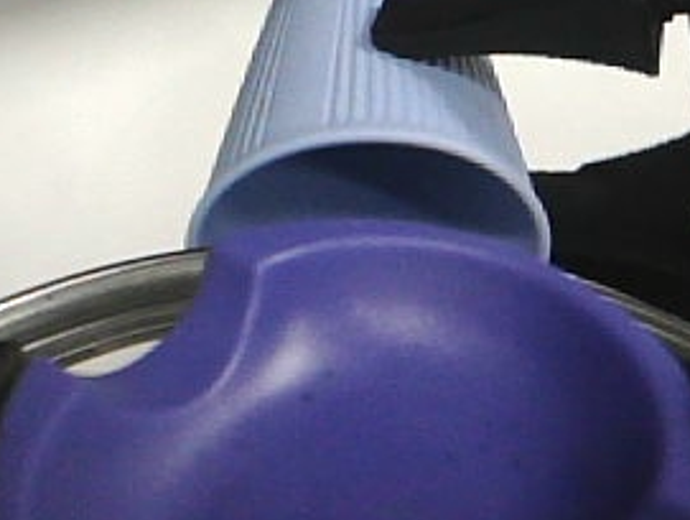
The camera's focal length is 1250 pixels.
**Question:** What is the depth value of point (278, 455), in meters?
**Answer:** The depth is 0.113 m.

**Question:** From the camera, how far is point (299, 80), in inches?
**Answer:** Somewhere near 11.5 in.

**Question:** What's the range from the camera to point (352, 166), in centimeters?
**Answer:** Approximately 33.1 cm.

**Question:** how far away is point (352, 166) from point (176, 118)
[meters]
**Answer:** That's roughly 0.243 m.

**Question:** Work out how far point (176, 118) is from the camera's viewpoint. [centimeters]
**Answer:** Point (176, 118) sits about 55.8 cm away.

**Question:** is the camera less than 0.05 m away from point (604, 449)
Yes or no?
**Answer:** no

